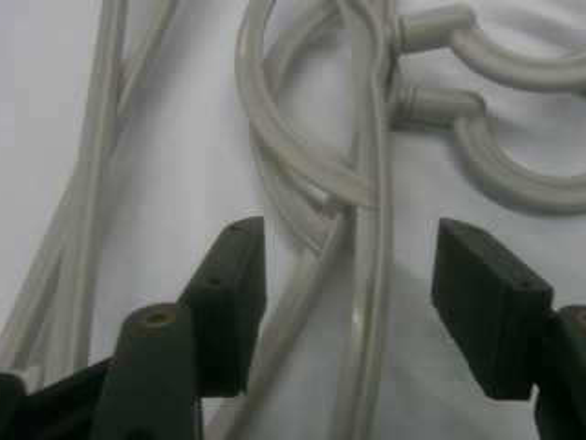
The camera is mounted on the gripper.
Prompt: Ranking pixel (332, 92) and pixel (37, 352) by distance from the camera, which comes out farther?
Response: Pixel (332, 92)

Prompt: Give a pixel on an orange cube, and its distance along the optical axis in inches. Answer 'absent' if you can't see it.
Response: absent

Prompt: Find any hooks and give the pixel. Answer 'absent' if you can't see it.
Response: (559, 187)

